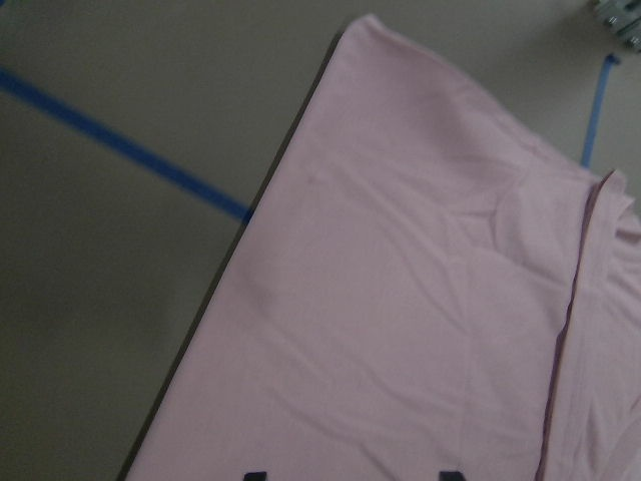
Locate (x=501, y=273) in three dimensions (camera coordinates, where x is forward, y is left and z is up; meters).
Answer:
(0.348, -0.134, -0.022)

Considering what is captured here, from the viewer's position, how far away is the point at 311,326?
27.3 centimetres

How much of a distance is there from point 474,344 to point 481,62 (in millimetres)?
243

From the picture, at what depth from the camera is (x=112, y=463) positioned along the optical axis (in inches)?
8.49

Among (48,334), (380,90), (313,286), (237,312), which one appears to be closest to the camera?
(48,334)

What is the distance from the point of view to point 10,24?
248mm

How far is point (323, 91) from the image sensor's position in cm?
32.2

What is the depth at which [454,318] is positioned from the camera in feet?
1.04

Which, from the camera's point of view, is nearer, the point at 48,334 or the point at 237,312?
the point at 48,334

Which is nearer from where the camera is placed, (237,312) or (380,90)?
(237,312)

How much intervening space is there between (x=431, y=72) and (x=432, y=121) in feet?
0.15

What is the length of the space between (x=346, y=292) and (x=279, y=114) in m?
0.12

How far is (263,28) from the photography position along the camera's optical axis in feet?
1.04

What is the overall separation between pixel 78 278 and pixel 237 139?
0.394 ft

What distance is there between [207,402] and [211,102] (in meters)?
0.17

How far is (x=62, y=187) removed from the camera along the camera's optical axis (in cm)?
23.8

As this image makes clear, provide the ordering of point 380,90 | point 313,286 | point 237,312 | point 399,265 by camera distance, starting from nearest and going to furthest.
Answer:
point 237,312
point 313,286
point 399,265
point 380,90

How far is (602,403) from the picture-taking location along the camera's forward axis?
0.36 metres

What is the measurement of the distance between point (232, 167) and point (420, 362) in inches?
6.64

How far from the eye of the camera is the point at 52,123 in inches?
9.59

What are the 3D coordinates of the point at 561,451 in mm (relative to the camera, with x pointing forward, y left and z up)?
(326, -169, -146)

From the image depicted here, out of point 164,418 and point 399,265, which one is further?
point 399,265

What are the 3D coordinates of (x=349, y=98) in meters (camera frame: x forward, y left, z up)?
(0.331, -0.020, 0.103)
